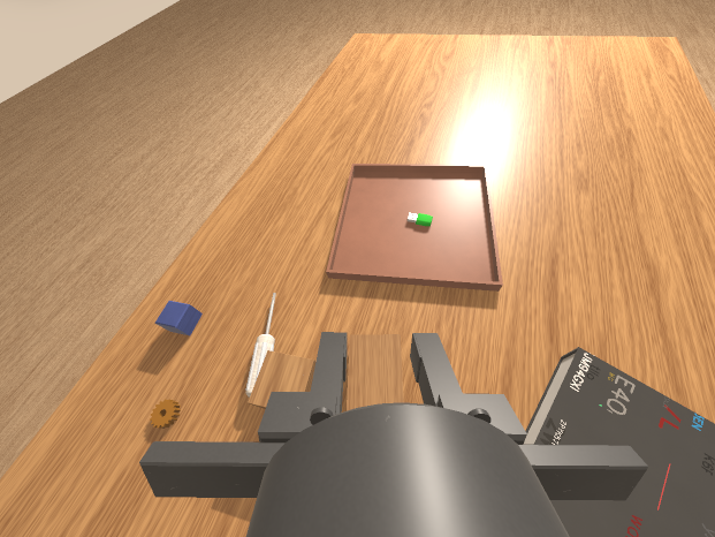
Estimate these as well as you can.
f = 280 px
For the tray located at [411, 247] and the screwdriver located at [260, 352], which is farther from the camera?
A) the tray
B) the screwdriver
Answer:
A) the tray
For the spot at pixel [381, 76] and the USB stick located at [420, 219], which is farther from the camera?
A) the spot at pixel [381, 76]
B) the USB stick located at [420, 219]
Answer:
A) the spot at pixel [381, 76]
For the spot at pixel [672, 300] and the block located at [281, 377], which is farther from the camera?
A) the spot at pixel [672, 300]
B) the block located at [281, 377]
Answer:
A) the spot at pixel [672, 300]
